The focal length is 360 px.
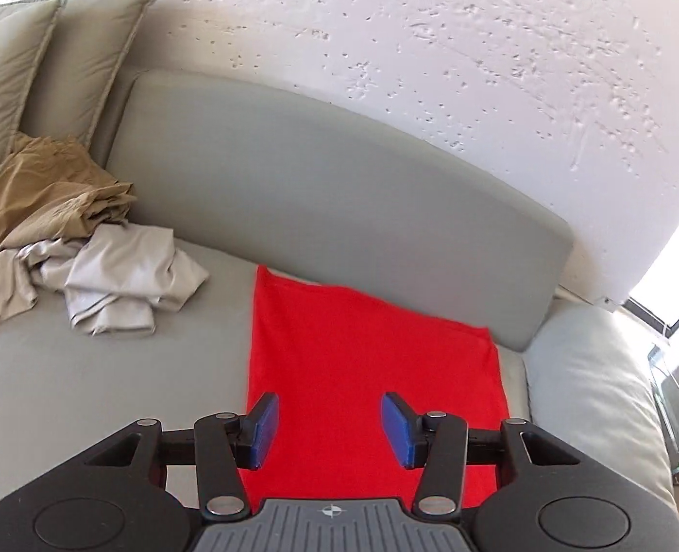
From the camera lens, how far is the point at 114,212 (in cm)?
47.7

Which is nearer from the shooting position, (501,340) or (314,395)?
(314,395)

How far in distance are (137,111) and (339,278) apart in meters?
0.48

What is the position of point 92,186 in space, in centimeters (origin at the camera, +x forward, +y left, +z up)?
(44.8, 37.5, 14.7)

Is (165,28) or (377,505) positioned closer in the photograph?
(377,505)

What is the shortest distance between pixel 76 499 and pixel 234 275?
490mm

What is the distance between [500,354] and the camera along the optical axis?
58.6cm

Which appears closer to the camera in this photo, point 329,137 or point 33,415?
point 33,415

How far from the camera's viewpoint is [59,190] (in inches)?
16.73

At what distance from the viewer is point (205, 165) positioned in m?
0.56

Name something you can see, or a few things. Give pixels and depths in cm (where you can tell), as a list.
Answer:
- olive pillows [13, 78]
- grey sofa seat [87, 374]: 30.9 cm
- grey backrest cushion [329, 184]: 56.7 cm

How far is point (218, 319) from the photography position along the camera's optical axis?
1.457ft

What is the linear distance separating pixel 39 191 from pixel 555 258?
0.90m

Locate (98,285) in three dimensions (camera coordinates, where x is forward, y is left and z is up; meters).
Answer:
(0.374, 0.296, -0.005)

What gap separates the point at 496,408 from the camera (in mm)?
471

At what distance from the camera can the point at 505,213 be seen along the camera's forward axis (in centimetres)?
57.7

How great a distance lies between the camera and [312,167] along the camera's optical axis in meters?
0.56

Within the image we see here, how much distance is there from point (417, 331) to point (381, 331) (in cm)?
7.1
